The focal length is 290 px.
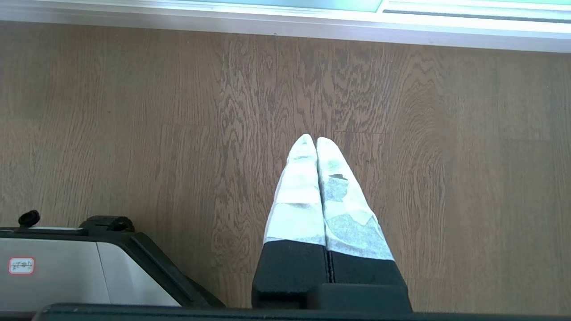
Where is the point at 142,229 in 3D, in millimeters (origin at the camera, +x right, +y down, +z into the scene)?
(-319, 151, 631)

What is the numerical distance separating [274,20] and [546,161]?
71.5 centimetres

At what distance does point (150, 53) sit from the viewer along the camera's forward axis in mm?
664

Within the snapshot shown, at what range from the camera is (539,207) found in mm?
664

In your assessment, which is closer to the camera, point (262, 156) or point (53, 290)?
point (53, 290)

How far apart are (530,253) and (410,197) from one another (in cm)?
31.0

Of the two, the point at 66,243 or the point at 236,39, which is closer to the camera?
the point at 66,243

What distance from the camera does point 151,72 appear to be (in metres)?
0.660

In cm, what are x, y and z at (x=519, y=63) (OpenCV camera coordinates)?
(55.9, -23.6, 68.4)

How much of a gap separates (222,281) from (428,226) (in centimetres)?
47.7

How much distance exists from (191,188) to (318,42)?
1.470ft

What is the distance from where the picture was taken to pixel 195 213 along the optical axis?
636mm

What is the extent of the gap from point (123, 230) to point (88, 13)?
1.576 ft

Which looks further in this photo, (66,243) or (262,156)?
(262,156)

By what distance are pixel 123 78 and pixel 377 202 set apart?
2.115ft

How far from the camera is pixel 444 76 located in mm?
674

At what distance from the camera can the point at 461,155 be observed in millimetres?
662

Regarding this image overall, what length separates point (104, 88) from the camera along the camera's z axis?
0.653 m

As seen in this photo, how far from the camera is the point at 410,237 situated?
2.112 ft

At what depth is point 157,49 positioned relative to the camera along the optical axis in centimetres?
66.5

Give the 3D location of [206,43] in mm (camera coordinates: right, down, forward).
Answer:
(-187, -274, 670)
